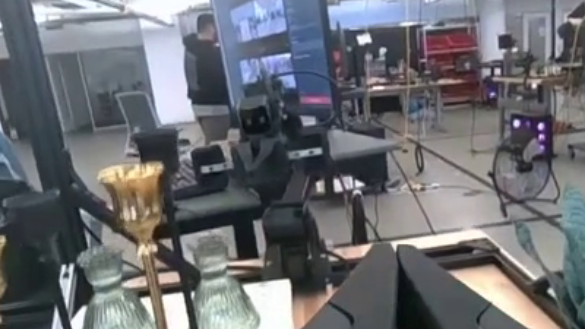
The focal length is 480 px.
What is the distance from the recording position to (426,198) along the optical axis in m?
4.129

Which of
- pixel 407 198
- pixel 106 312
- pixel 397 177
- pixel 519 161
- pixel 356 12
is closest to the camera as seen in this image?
pixel 106 312

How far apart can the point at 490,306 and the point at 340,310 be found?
23mm

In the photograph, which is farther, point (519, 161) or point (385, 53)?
point (385, 53)

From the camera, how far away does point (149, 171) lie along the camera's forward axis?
0.253 meters

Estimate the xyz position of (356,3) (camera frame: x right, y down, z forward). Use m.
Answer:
(0.708, -1.759, 5.222)

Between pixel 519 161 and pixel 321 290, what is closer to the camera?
pixel 321 290

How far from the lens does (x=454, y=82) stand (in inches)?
210.66

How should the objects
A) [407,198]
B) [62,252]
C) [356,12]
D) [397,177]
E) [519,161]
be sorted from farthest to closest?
1. [356,12]
2. [397,177]
3. [407,198]
4. [519,161]
5. [62,252]

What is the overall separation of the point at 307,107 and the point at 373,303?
1200mm

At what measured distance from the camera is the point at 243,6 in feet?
4.870

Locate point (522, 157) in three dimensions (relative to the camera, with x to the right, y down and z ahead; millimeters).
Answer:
(1882, -63, 3692)

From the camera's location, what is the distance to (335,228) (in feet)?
11.359

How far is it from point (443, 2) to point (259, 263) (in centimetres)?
494.6

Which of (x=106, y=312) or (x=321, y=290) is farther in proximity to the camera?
(x=321, y=290)

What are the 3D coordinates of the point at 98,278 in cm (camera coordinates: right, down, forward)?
(-17.7, 10.6, 45.8)

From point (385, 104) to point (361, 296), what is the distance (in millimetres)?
5550

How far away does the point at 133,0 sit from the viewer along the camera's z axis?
4972 millimetres

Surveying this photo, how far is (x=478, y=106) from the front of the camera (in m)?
5.391

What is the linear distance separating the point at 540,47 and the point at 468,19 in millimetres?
871

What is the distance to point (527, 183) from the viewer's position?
146.58 inches

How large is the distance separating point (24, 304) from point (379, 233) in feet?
9.312

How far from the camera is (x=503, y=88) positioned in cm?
521.3
